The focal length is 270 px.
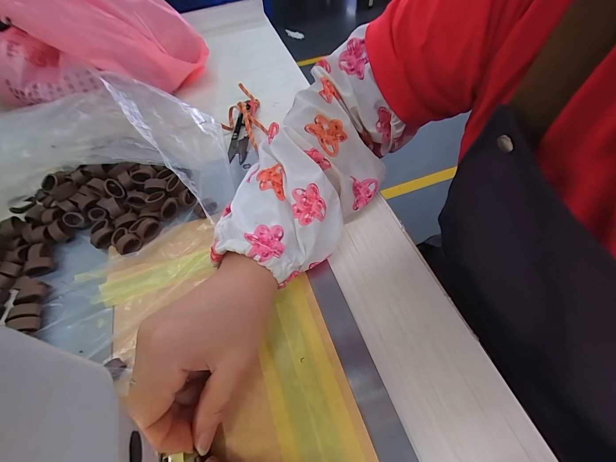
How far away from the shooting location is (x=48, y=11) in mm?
293

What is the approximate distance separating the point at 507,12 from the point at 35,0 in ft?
1.455

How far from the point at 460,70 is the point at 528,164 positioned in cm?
7.5

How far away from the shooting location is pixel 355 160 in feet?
0.793

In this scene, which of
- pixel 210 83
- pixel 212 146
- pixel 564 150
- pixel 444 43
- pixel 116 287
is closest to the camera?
pixel 564 150

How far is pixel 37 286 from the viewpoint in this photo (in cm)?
22.3

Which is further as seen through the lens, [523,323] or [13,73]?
[13,73]

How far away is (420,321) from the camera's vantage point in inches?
8.32

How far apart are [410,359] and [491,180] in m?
0.137

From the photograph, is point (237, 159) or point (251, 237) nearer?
point (251, 237)

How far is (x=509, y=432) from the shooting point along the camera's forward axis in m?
0.171

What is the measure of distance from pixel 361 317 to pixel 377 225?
0.090 metres

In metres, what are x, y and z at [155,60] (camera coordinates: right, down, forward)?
(-0.182, -0.205, 0.329)

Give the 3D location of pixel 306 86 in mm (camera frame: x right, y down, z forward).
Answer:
(-3, -207, 393)

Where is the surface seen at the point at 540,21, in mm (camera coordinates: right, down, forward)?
(122, -110, 144)

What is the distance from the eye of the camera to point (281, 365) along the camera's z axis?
19.3 cm

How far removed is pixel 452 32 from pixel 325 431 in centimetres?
26.2

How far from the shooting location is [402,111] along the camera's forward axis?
0.734 feet

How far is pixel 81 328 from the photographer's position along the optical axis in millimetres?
215

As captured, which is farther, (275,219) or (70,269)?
(70,269)

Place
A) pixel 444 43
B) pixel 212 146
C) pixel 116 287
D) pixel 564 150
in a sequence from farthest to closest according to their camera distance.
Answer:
pixel 212 146, pixel 116 287, pixel 444 43, pixel 564 150

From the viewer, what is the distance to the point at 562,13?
138 mm

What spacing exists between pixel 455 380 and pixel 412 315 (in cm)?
4.9
